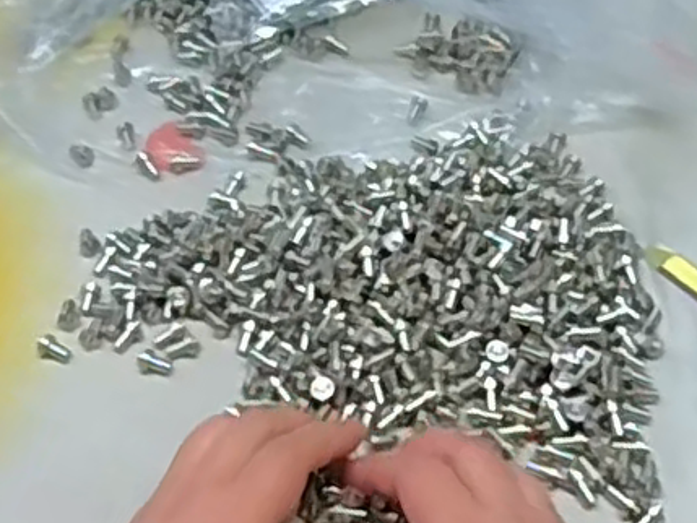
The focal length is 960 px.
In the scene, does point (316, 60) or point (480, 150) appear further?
point (316, 60)

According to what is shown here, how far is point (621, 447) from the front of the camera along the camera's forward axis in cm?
40.7

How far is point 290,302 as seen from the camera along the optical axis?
45.2cm

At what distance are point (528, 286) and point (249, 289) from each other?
13.2 cm

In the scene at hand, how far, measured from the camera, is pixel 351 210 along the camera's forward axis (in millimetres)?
474

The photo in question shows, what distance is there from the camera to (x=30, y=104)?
0.530 meters

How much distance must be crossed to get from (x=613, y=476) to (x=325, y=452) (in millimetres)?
122

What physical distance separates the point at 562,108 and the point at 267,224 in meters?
0.175

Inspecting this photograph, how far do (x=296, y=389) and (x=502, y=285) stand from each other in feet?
0.352

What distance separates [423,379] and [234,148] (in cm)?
17.8

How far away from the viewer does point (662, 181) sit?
0.501 metres

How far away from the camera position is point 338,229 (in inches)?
18.38

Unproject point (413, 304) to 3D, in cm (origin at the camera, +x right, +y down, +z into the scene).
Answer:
(3.0, 1.9, 44.3)

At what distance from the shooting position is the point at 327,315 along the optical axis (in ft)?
1.461

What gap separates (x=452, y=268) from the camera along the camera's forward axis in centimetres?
45.1

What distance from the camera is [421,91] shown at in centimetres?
53.9

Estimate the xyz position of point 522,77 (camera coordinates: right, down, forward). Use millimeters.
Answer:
(97, -104, 529)

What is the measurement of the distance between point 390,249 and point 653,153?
0.161 metres

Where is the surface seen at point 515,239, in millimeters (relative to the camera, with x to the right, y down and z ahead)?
(80, -11, 460)
